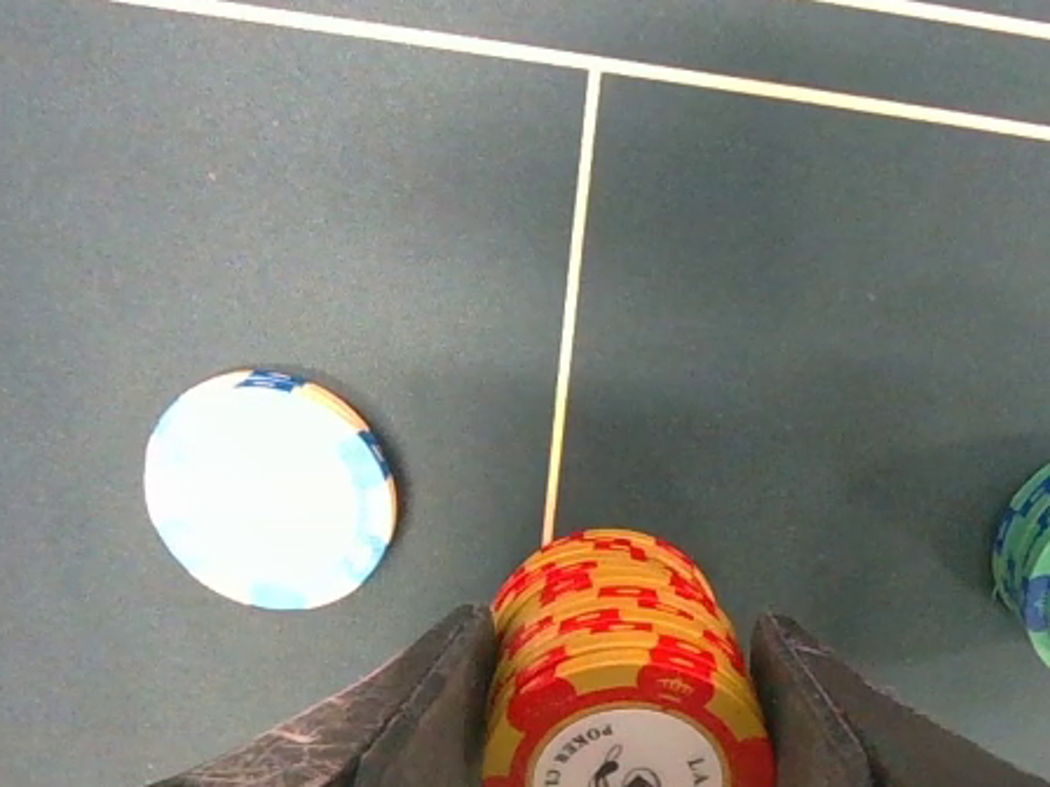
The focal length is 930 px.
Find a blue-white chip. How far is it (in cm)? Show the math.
Location: (268, 483)
Edges: (179, 399), (363, 583)
Span in pixels = √((363 - 179)² + (583 - 399)²) = 260 px
True span ≈ 4.1 cm
Depth = focal length × true span / span in pixels = 930 × 4.1 / 260 = 14.7 cm
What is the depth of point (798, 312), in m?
0.145
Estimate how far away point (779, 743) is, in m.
0.121
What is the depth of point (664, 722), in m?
0.118
